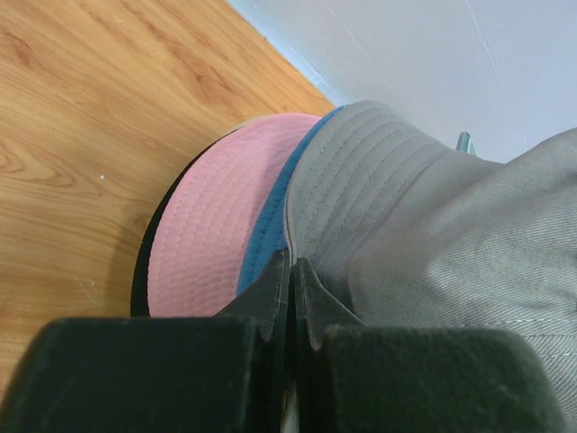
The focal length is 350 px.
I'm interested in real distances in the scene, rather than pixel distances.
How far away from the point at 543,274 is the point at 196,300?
0.14 m

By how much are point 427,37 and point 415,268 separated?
52.1 centimetres

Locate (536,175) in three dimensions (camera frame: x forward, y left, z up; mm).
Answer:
(133, -93, 17)

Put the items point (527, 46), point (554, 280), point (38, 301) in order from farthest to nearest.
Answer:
point (527, 46) > point (38, 301) > point (554, 280)

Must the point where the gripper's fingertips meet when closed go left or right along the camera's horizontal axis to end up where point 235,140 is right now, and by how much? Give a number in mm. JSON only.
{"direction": "left", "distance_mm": 31}

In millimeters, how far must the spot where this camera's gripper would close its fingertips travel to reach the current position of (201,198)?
59

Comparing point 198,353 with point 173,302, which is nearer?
point 198,353

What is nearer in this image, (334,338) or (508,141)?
(334,338)

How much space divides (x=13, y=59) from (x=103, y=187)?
9.9cm

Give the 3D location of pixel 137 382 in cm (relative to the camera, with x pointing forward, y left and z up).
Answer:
(3.1, 1.4, -1.4)

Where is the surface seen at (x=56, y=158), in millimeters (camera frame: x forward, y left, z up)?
(234, 160, 41)

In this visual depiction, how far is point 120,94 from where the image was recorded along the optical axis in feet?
0.94

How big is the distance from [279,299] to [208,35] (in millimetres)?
394

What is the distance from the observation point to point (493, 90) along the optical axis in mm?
617

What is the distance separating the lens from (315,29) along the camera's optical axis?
514 millimetres

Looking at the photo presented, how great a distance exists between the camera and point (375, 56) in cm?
55.6

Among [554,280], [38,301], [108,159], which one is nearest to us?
[554,280]

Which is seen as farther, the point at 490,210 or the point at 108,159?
the point at 108,159

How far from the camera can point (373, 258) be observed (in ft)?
0.45

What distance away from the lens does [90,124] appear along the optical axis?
10.24 inches

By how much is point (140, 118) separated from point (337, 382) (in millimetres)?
312

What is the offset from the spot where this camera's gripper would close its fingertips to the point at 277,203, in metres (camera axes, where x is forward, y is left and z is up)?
(0.014, 0.007, 0.026)

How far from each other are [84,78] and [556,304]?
0.32 m

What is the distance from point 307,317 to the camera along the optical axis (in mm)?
82

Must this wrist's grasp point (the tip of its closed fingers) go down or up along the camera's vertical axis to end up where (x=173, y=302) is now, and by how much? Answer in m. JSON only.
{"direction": "down", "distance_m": 0.019}

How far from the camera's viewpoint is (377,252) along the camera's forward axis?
0.450 ft

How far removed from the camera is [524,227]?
11.9cm
